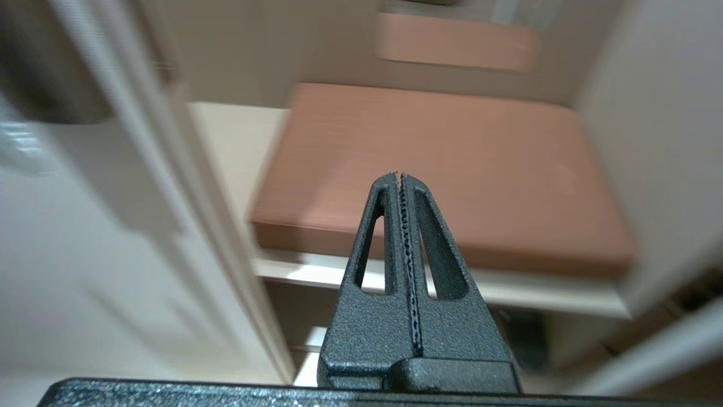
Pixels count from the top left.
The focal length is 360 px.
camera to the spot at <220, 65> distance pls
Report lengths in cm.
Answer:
93 cm
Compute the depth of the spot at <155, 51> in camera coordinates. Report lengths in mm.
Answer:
277 mm
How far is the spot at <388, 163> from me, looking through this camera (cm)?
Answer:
75 cm
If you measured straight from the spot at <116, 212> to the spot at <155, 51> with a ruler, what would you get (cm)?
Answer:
20 cm
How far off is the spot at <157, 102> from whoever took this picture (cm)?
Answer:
29 cm
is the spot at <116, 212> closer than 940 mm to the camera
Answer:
yes
